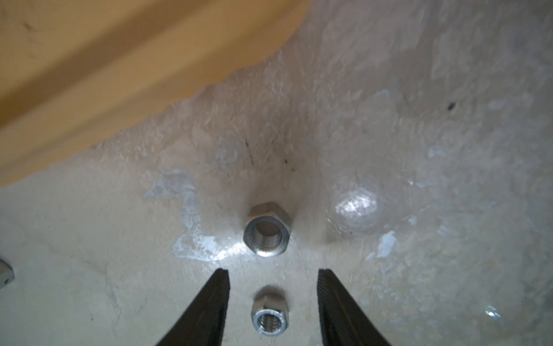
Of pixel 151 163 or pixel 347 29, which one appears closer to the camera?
pixel 347 29

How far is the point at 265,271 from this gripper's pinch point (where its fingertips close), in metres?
0.031

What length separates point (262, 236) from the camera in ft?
0.364

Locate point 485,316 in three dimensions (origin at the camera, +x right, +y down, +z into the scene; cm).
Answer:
(12.8, 8.2, 11.7)

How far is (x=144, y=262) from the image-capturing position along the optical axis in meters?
0.132

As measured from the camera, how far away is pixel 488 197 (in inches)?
3.92

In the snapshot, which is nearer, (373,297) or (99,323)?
(373,297)

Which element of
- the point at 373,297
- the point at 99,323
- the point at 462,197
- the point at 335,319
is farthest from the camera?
the point at 99,323

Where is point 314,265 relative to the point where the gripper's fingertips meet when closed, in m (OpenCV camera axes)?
(0.025, 0.003, 0.024)

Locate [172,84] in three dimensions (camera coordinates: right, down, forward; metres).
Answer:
(-0.051, -0.042, 0.099)

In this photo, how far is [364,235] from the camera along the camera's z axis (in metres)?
0.111

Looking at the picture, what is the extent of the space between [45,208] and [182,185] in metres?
0.099

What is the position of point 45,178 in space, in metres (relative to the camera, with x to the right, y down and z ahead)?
(-0.143, 0.004, 0.122)

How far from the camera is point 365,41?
8.8cm

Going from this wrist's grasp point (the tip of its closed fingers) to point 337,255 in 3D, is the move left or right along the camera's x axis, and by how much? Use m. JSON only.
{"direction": "right", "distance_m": 0.038}

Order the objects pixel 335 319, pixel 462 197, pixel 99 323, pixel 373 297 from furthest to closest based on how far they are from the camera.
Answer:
pixel 99 323 → pixel 373 297 → pixel 462 197 → pixel 335 319

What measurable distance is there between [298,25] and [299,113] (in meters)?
0.036

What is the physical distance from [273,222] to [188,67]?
0.280 feet

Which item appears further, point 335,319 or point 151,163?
point 151,163

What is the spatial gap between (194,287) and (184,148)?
0.089 meters

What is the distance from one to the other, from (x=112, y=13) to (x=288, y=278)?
159mm

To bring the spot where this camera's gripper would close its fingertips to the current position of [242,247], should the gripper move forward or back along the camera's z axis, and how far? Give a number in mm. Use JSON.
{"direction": "forward", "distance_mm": 26}

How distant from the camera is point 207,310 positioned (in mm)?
69

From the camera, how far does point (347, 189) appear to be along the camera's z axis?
106mm

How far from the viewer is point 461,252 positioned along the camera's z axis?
0.355ft

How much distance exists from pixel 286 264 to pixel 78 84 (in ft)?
0.478

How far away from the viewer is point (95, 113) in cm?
10.8
